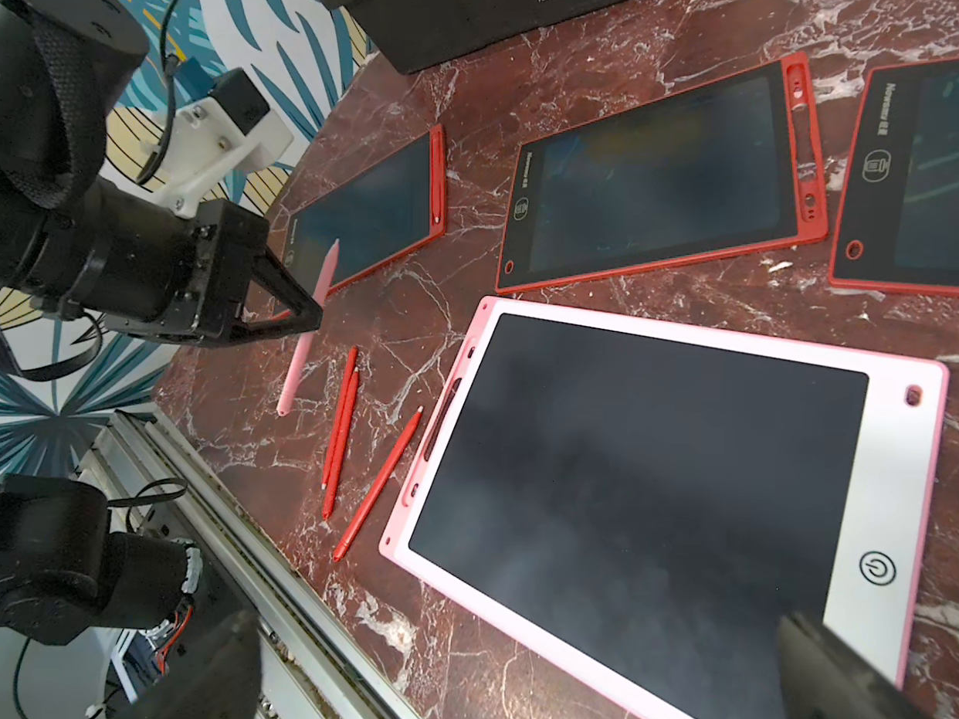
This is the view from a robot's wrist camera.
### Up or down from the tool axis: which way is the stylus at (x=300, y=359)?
The gripper should go down.

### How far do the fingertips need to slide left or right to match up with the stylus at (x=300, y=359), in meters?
Should be 0.18 meters left.

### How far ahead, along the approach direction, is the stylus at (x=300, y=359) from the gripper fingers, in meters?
0.32 meters more.

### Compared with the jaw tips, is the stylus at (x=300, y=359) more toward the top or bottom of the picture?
The stylus at (x=300, y=359) is closer to the top edge than the jaw tips.

